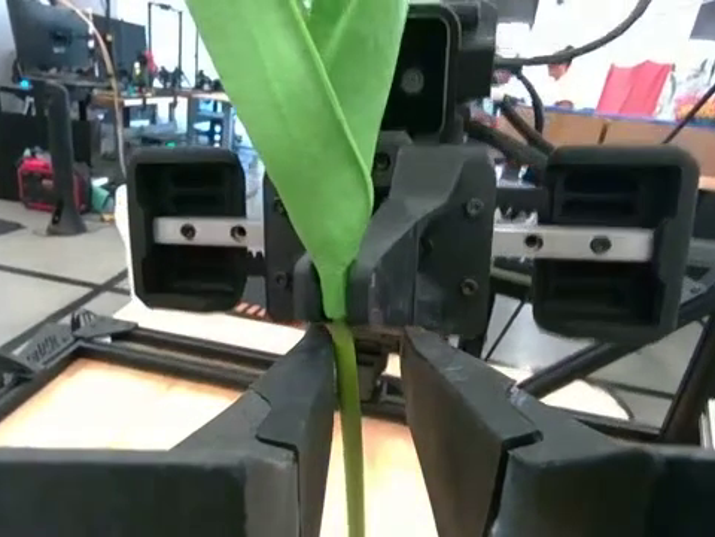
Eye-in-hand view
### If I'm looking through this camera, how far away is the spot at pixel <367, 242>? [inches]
~4.0 in

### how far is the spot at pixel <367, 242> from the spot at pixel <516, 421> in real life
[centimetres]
~4.9 cm

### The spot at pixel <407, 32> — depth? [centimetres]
~16.9 cm

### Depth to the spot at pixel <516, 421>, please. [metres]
~0.066 m

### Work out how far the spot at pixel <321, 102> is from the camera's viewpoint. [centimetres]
~8.7 cm

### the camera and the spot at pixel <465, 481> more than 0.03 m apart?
yes

